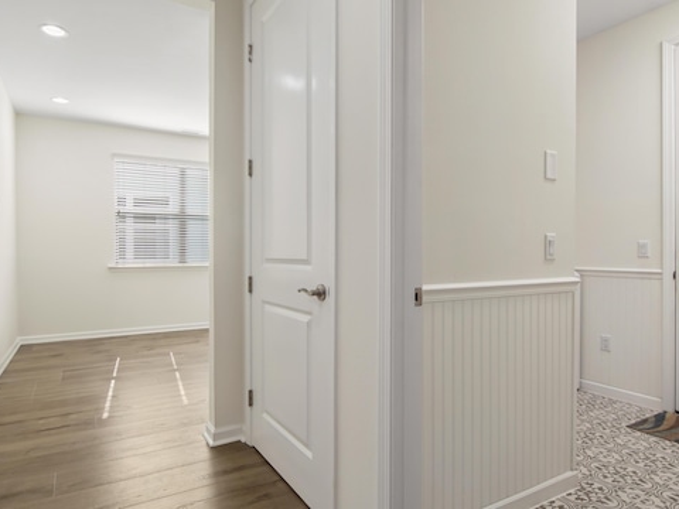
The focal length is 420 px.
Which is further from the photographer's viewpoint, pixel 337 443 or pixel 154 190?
pixel 154 190

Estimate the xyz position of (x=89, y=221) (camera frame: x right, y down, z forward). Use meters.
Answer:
(-2.99, -0.40, 4.76)

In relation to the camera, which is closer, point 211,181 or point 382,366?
point 382,366

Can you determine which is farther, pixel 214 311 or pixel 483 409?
pixel 214 311

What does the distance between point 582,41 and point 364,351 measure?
3339 millimetres

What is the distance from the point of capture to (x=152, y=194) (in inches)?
205

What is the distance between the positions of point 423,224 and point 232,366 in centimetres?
143

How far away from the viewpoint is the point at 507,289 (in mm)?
1648

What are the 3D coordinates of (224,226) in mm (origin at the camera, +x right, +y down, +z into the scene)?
(-640, -152, 2250)

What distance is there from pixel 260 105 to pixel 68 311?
400 cm

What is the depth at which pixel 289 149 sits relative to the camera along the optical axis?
6.03 feet

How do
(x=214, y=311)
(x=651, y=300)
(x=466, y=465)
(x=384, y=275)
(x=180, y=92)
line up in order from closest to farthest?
(x=384, y=275) → (x=466, y=465) → (x=214, y=311) → (x=651, y=300) → (x=180, y=92)

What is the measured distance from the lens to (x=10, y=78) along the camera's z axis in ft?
11.2

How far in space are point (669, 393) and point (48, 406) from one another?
4147mm

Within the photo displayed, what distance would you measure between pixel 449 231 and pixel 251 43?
5.04 ft

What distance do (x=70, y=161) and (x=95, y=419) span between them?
3.39m

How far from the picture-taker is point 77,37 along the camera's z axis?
279 cm

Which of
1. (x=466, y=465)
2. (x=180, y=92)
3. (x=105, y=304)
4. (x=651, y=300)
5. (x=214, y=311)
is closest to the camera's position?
(x=466, y=465)

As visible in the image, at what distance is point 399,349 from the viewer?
1291mm

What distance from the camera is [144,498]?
1.71 metres

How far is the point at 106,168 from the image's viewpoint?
4.84 metres

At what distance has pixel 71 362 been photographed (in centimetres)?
372

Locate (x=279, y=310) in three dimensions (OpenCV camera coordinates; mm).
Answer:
(-284, 261, 1924)
